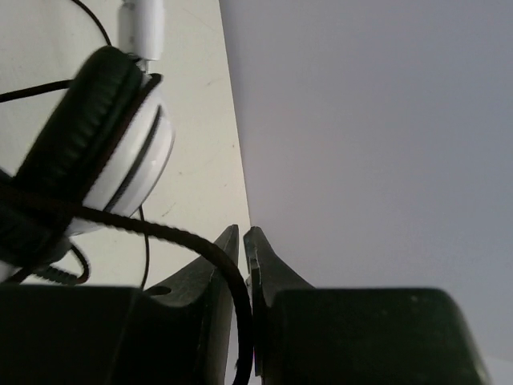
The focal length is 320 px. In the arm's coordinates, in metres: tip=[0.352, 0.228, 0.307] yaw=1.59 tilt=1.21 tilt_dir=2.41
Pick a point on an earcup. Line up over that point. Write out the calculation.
Earcup: at (113, 136)
Where the gripper would land: left of the image
Offset right in the image ≈ -0.033 m (measured in the arm's xy plane; from this camera angle, the point appears right of the landing spot)
Offset up in the image ≈ 0.045 m
Image right, in the arm's axes = (cos(yaw), sin(yaw)) = (cos(1.59), sin(1.59)) = (-0.019, 1.000)
Image up, in the arm's axes = (-sin(yaw), cos(yaw)) = (-1.000, -0.019)
Move = offset right × image right + offset up × image up = -0.033 × (-0.019, 1.000) + 0.045 × (-1.000, -0.019) = (-0.044, -0.034) m
Goal = tip + move = (0.352, 0.228) + (-0.044, -0.034) = (0.308, 0.194) m
Length of the move = √((-0.044)² + (-0.034)²) = 0.056 m
Already lined up (within 0.02 m)? 0.056 ≥ 0.02, so no
